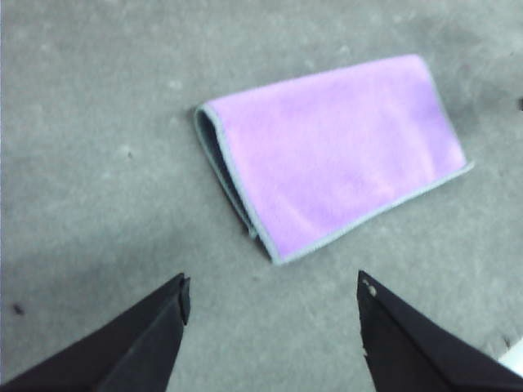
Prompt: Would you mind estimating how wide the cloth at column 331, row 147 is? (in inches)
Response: 5.2in.

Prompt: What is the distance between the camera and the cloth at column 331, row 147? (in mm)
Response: 313mm.

